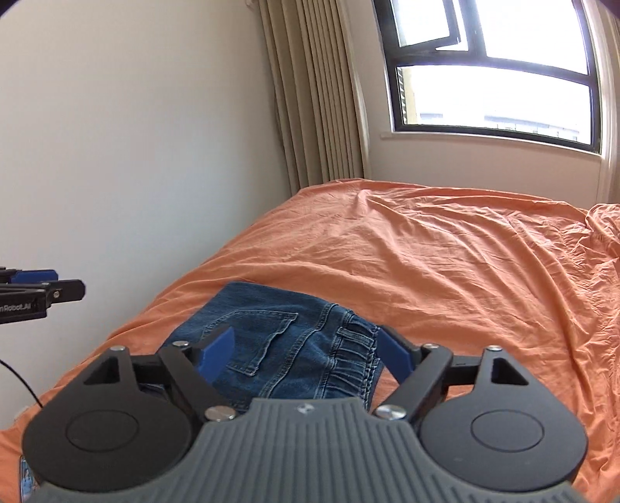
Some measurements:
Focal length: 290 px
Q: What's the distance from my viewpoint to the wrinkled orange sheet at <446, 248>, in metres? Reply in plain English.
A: Maybe 0.63 m.
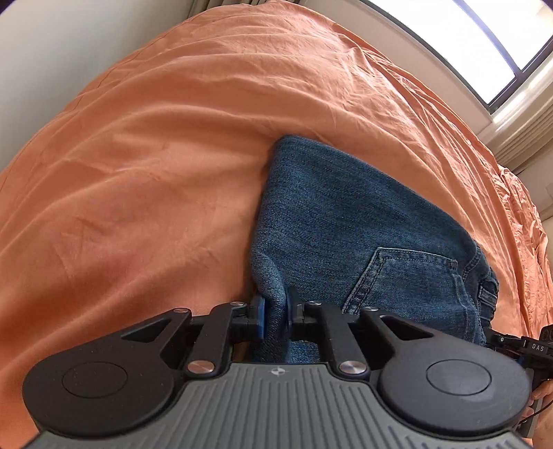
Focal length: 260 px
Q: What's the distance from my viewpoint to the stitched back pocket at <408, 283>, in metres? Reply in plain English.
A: Maybe 0.17 m.
